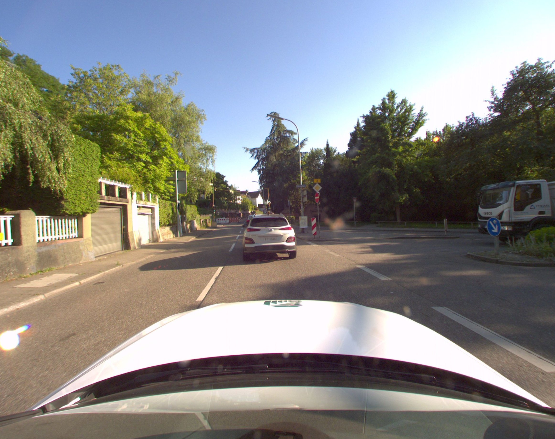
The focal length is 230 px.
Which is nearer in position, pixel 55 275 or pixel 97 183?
pixel 55 275

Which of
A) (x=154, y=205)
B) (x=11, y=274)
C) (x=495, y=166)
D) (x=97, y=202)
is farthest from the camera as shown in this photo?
(x=495, y=166)

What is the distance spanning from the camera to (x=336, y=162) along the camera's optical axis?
2817cm

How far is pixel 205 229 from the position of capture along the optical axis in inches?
1156

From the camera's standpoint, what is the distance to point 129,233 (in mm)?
12471

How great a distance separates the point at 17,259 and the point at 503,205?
17263mm

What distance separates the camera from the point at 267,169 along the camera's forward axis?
55.3 metres

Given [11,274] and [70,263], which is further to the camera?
[70,263]

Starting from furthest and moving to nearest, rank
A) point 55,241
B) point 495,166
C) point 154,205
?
1. point 495,166
2. point 154,205
3. point 55,241

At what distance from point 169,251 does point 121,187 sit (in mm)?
4395

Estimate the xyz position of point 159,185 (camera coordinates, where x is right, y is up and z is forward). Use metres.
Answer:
(-9.16, 2.66, 18.08)

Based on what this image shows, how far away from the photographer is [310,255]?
8491 mm

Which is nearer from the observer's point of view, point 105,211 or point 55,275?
point 55,275

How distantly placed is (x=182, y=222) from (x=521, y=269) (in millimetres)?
23251

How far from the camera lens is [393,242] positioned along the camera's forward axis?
38.9ft

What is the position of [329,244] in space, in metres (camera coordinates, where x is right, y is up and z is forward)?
(2.55, -1.19, 11.49)

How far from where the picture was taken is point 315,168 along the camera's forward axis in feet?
220

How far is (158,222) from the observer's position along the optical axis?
16531 mm

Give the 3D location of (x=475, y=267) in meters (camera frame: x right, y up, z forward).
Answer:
(5.31, -1.26, 6.22)

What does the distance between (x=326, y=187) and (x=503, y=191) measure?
59.6 ft

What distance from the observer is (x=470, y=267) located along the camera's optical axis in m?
6.30

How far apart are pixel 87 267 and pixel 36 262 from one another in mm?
1202

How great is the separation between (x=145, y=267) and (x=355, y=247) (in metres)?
8.19
